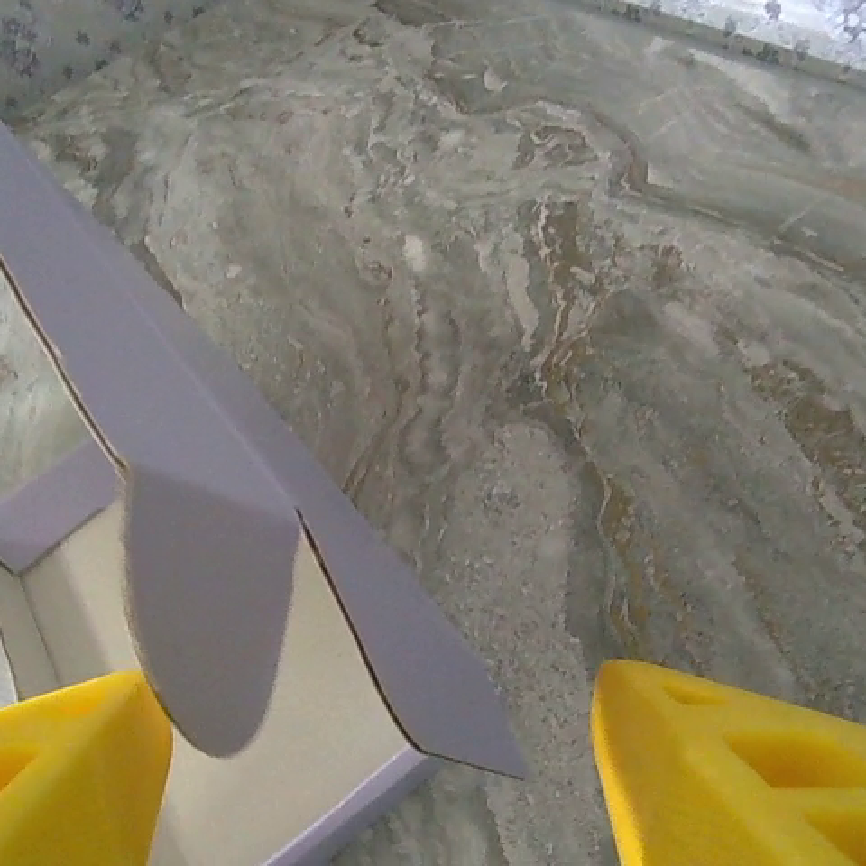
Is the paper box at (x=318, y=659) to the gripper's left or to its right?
left
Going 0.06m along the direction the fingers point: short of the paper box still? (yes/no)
yes
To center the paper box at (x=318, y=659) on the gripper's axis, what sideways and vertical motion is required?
0.023m left, then 0.131m down
